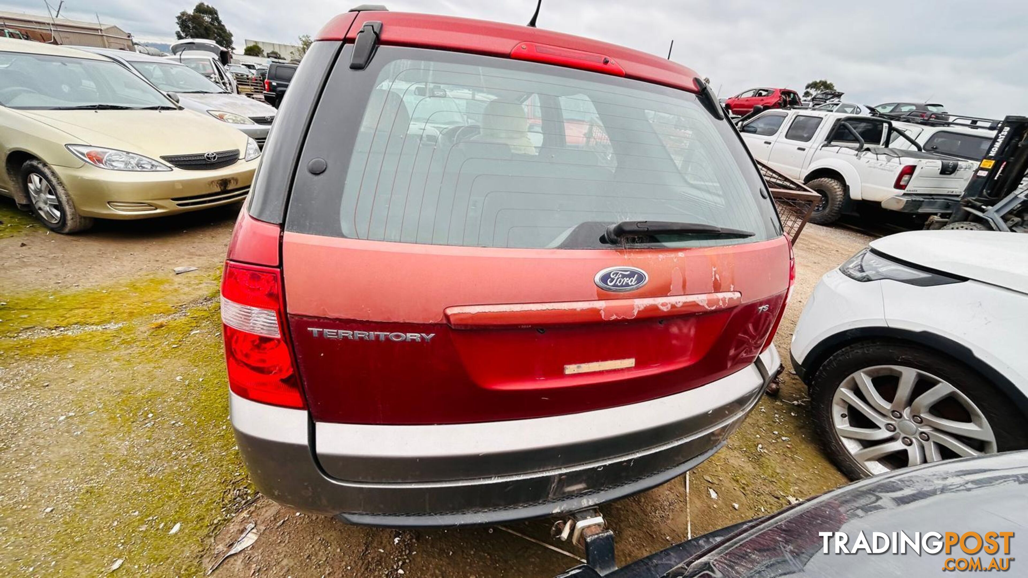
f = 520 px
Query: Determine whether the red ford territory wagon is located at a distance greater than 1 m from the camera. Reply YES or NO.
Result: YES
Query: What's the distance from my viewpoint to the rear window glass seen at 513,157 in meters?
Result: 1.62
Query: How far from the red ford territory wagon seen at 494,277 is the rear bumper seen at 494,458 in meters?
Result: 0.54
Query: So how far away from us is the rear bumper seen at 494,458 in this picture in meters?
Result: 1.53
